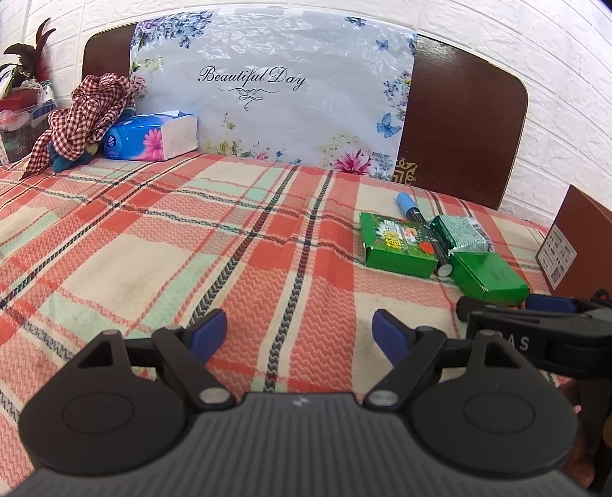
[request] How far is the tissue pack from where the picture was taken? Don't use digits.
[reply] Thirty-five centimetres.
[request] Give the pixel coordinates of a packet.
[reply] (460, 231)
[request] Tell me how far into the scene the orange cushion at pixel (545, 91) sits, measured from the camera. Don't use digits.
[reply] Not in view.
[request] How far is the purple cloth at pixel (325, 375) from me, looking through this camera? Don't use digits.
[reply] Can't see any purple cloth.
[request] Distance of pixel (178, 121) from the lens? Don't use digits.
[reply] Thirty-seven centimetres.
[request] How long would a straight line from the printed box at pixel (397, 247) to pixel (263, 380) be? Don't use digits.
[reply] Fifteen centimetres.
[request] Locate the floral plastic sheet with one point.
[reply] (267, 95)
[request] Given pixel (324, 344) and pixel (335, 22), return the one closer to the camera.
[reply] Pixel (324, 344).
